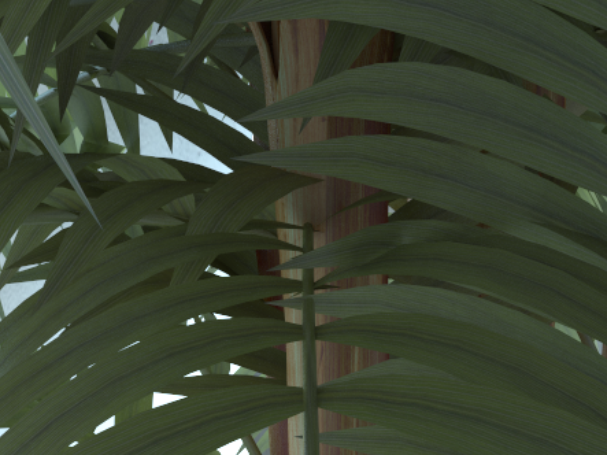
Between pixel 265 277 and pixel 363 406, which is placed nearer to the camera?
pixel 363 406

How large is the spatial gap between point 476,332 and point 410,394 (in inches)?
0.9

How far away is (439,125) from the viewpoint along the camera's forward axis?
0.24m

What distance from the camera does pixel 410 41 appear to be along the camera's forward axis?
26 cm

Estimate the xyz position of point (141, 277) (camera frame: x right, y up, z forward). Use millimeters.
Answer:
(-33, -10, 247)

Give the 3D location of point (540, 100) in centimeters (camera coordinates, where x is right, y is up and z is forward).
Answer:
(5, 2, 24)

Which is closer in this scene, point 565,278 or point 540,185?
point 565,278

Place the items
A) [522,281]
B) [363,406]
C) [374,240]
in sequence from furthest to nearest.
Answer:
1. [374,240]
2. [522,281]
3. [363,406]

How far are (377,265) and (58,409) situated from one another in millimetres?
73

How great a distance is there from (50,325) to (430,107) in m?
0.09

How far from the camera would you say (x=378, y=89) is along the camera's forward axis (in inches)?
9.0

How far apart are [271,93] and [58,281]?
82 millimetres

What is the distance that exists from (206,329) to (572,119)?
0.08 m

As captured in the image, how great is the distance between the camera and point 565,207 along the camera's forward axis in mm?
256

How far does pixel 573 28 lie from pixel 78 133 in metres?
0.36

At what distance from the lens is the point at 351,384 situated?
210 millimetres

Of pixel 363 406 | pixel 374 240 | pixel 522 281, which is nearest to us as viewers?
pixel 363 406

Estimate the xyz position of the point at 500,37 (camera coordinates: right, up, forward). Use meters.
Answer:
(0.04, 0.04, 0.24)

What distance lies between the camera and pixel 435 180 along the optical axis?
0.25 metres

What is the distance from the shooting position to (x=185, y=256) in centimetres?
26

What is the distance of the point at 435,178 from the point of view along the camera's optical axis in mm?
250

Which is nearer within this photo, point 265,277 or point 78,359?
point 78,359

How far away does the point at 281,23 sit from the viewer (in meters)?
0.30
